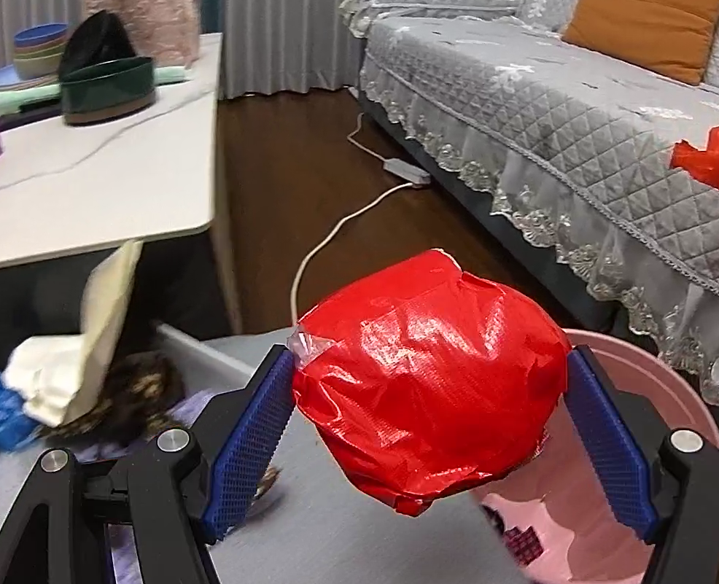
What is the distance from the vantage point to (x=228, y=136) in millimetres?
1553

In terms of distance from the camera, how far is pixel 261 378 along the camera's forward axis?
0.104 meters

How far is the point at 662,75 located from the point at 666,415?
982mm

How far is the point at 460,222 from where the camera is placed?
106.7 cm

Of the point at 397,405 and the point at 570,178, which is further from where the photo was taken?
the point at 570,178

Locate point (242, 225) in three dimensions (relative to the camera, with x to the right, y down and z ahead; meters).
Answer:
(-0.287, -0.154, 1.060)

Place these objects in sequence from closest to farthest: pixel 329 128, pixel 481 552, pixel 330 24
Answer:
pixel 481 552 → pixel 329 128 → pixel 330 24

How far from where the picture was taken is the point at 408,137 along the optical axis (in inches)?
46.46

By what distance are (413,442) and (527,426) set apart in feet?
0.094

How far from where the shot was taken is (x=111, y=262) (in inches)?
9.14

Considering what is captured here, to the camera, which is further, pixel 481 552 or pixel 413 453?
pixel 481 552

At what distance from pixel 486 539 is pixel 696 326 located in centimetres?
43.9

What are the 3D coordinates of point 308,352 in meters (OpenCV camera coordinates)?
(-0.014, 0.016, 0.117)

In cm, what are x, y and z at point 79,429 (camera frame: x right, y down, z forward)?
(-16.7, 8.4, 21.9)

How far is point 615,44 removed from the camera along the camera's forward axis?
960mm

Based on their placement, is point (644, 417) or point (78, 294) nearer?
point (644, 417)

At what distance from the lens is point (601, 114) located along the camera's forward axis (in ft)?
1.767

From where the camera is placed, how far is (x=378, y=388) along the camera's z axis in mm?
106

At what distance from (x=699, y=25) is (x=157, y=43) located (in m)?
1.250

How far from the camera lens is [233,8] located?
166.4cm

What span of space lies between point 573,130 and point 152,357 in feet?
2.081

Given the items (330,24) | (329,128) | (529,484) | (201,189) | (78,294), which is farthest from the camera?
(330,24)

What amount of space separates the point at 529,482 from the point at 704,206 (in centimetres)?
40.6
